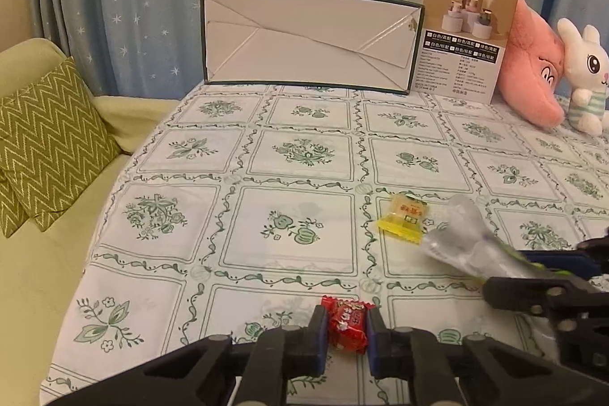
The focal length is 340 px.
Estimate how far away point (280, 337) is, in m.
0.096
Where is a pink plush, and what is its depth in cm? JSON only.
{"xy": [537, 80], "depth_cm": 40.1}
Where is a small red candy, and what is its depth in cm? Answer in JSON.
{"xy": [348, 325], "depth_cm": 14.2}
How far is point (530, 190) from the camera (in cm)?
29.3
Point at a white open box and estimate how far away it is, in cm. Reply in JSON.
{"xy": [309, 51], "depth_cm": 37.5}
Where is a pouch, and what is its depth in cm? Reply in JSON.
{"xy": [465, 245], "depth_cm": 19.4}
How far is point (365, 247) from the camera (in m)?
0.221
